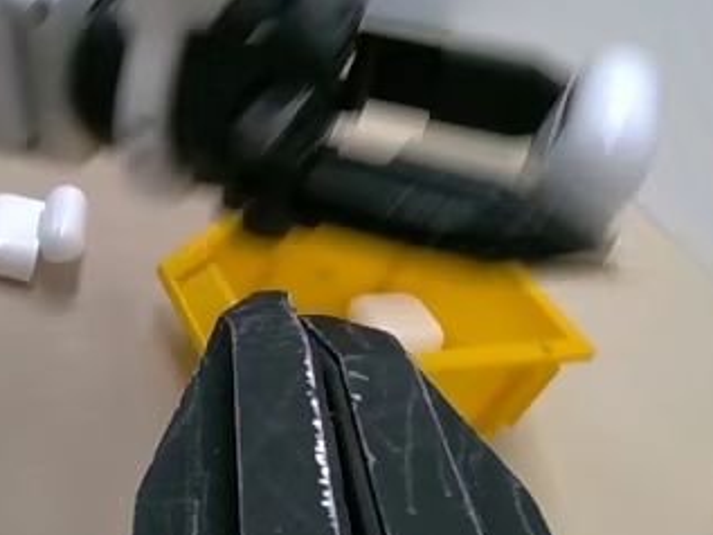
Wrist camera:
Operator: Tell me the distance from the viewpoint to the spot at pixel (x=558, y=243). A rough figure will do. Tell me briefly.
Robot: Relative to the camera, the spot at pixel (x=558, y=243) sits at a depth of 8 inches.
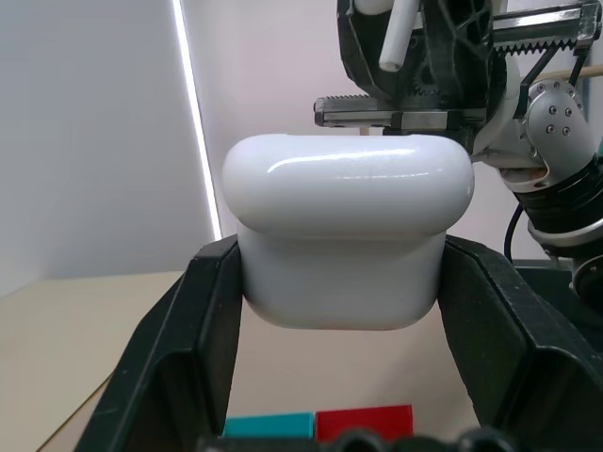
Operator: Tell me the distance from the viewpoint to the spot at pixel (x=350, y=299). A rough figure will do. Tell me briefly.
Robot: Relative to the camera, the spot at pixel (x=350, y=299) sits at a depth of 3 inches.
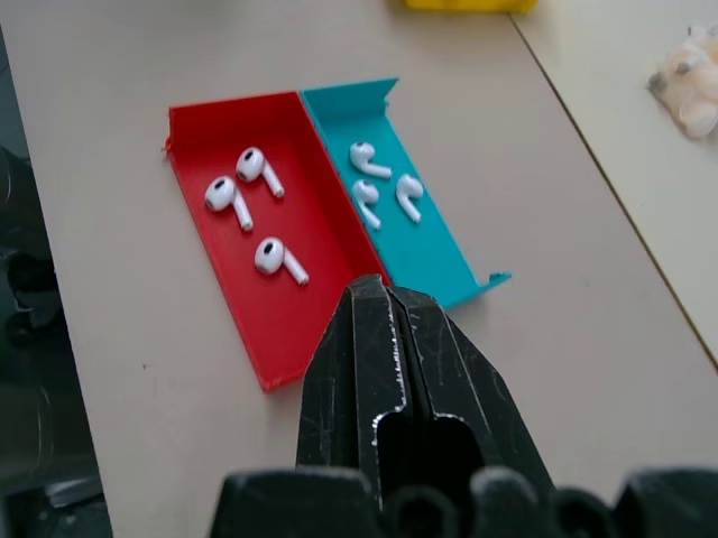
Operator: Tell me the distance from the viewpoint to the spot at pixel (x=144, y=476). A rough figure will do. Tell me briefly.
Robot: Relative to the camera, the spot at pixel (x=144, y=476) sits at a depth of 7 inches.
